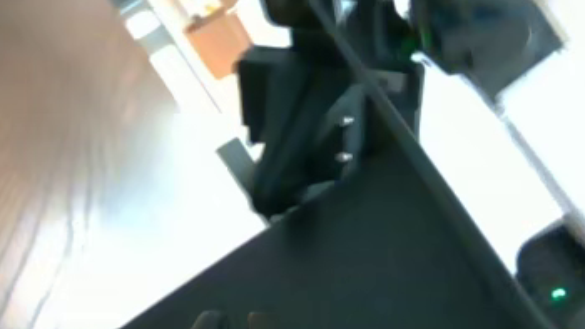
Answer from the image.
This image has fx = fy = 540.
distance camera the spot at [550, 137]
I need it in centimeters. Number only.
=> 38.4
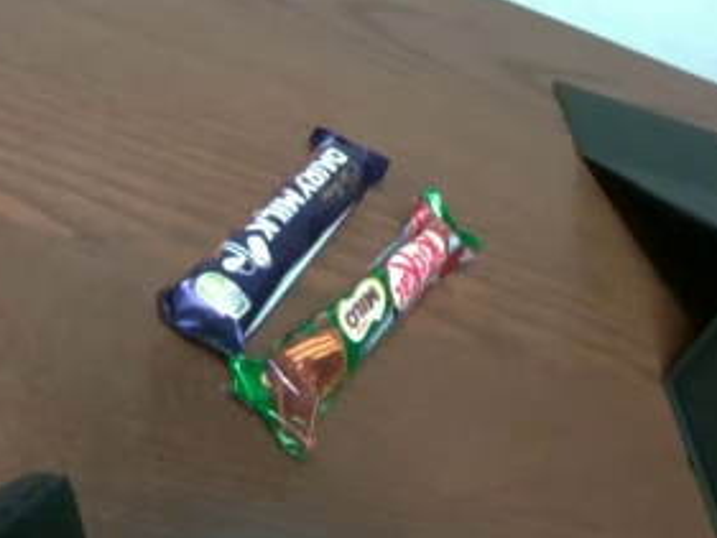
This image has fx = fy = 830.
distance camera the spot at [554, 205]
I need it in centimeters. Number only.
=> 43.6
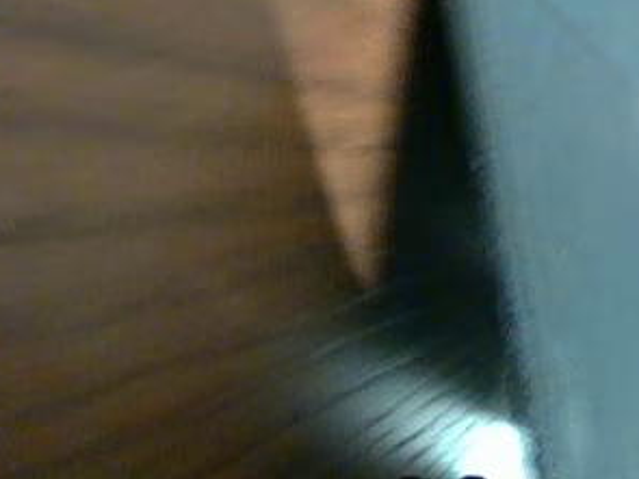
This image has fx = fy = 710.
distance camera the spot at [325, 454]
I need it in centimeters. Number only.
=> 9.5
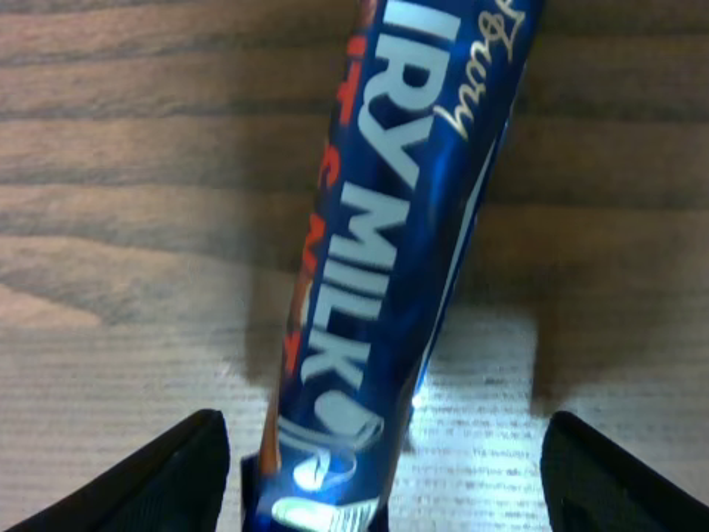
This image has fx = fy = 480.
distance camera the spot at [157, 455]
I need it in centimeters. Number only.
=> 7.3
